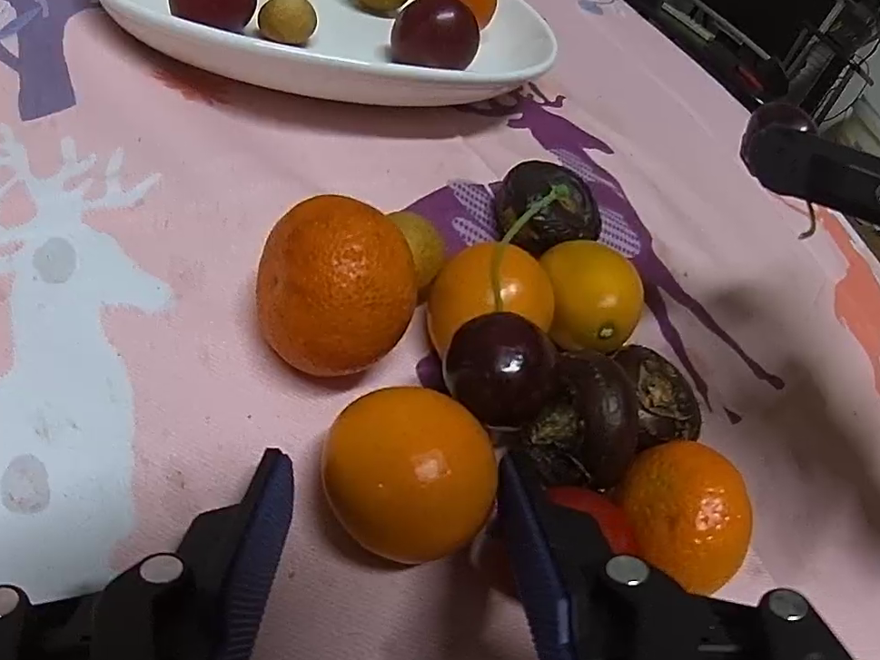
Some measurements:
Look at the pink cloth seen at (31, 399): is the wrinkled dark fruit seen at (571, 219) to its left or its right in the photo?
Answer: right
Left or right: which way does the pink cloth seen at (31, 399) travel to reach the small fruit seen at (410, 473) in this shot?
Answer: right
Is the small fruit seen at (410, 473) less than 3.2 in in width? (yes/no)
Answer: yes
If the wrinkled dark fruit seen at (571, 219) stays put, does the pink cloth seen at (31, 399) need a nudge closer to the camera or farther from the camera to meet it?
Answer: farther
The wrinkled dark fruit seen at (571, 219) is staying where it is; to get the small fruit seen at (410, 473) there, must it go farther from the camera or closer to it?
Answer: farther
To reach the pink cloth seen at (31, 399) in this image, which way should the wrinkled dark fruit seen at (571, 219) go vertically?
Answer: down
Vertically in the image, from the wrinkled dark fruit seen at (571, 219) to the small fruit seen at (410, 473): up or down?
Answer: down
